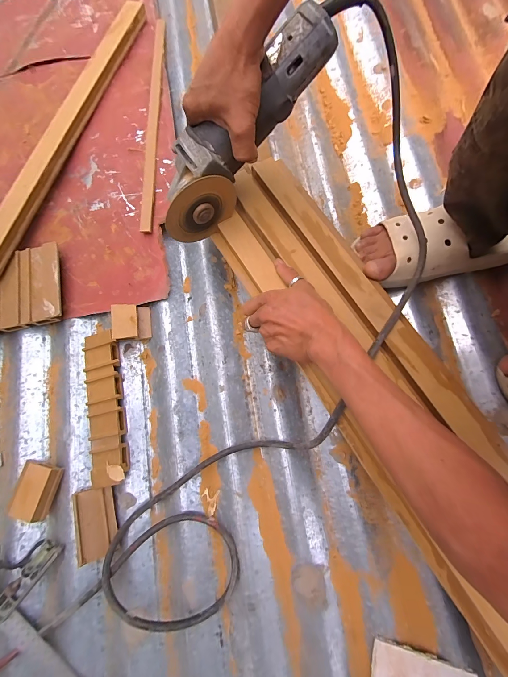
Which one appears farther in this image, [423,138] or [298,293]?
[423,138]

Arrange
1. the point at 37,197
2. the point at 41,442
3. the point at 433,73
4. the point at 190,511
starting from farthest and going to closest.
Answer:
the point at 433,73 → the point at 37,197 → the point at 41,442 → the point at 190,511

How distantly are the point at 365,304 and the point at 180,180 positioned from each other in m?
0.285

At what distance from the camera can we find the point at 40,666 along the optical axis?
36.2 cm

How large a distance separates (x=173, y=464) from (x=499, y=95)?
19.77 inches

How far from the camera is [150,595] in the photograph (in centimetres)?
37.9

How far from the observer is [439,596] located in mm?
370

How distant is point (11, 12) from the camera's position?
2.054 feet

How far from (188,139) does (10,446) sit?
490 millimetres

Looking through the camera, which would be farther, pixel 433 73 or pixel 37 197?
pixel 433 73

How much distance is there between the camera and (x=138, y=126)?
541mm

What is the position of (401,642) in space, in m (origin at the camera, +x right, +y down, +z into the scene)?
(0.176, 0.362, 0.358)

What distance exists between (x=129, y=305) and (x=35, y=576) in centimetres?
37.5

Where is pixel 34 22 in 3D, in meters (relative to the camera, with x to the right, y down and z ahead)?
(-0.473, -0.683, 0.615)

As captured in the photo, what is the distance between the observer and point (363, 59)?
56.1 centimetres

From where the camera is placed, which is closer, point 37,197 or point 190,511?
point 190,511

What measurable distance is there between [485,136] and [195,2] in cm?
76.4

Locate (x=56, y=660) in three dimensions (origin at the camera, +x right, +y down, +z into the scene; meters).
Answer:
(-0.243, 0.396, 0.367)

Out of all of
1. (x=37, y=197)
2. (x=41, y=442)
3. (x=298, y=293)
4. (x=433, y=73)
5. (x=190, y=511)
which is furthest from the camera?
(x=433, y=73)

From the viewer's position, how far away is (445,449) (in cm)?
22.9

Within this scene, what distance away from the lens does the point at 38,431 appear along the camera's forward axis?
438mm

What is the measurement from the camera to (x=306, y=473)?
41.2 cm

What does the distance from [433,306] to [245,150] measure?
13.88 inches
